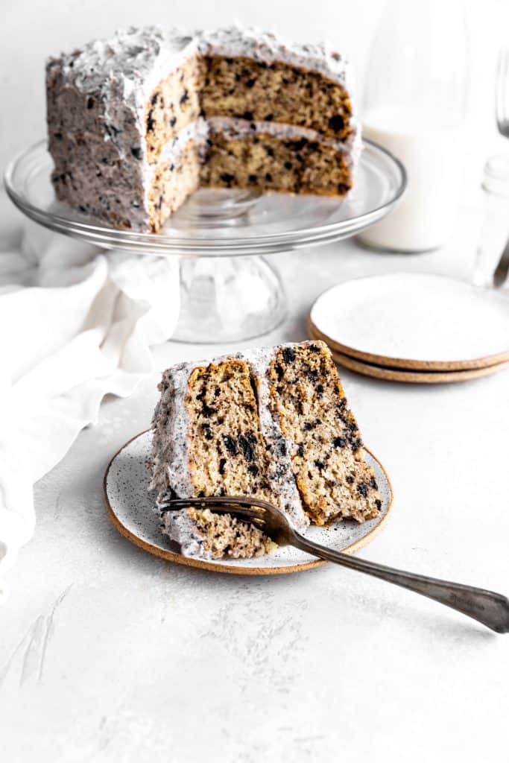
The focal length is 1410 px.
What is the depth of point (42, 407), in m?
0.850
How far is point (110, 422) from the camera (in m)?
0.874
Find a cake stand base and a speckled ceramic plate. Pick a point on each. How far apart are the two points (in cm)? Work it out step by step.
Cake stand base: pixel (228, 299), depth ≈ 97.5 cm
Speckled ceramic plate: pixel (150, 534), depth ≈ 74.3 cm
Difference across the image ≈ 14.3 cm
Depth difference = 97.5 − 74.3 = 23.2 cm
Total distance = √(difference across the image² + depth difference²) = √(14.3² + 23.2²) = 27.3 cm
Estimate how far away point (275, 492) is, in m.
0.749
